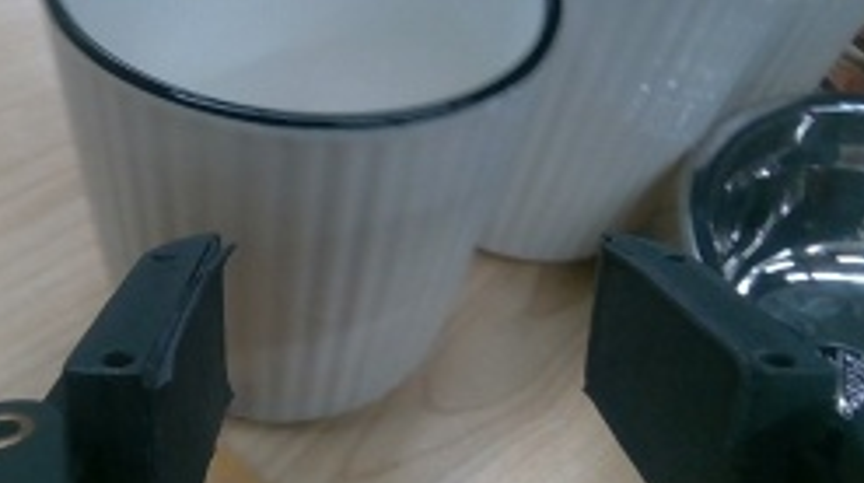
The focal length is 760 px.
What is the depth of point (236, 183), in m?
0.117
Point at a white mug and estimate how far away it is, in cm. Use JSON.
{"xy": [306, 1], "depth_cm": 16.7}
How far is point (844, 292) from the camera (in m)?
0.215
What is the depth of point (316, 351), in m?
0.153
